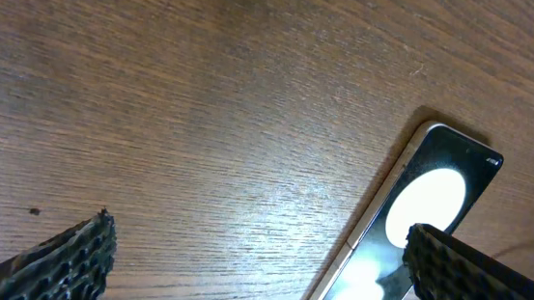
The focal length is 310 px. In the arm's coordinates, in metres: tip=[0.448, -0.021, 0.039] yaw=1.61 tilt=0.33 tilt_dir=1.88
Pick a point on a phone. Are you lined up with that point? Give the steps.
Phone: pixel (447, 165)
Spot straight below the gripper: (229, 162)
Error right in the picture: about 0.123 m
Error up in the picture: about -0.018 m
Picture right, in the arm's axes = (cos(yaw), sin(yaw)) = (cos(1.61), sin(1.61)) = (-0.039, 0.999)
Picture up, in the arm's axes = (-sin(yaw), cos(yaw)) = (-0.999, -0.039)
Move = error right * picture right + error up * picture up = 0.123 * (-0.039, 0.999) + (-0.018) * (-0.999, -0.039) = (0.013, 0.124) m
Target = tip + move = (0.448, -0.021) + (0.013, 0.124) = (0.461, 0.103) m
Length of the move = sqrt(0.013^2 + 0.124^2) = 0.125 m
Lined up (within 0.02 m)? 0.125 >= 0.02, so no
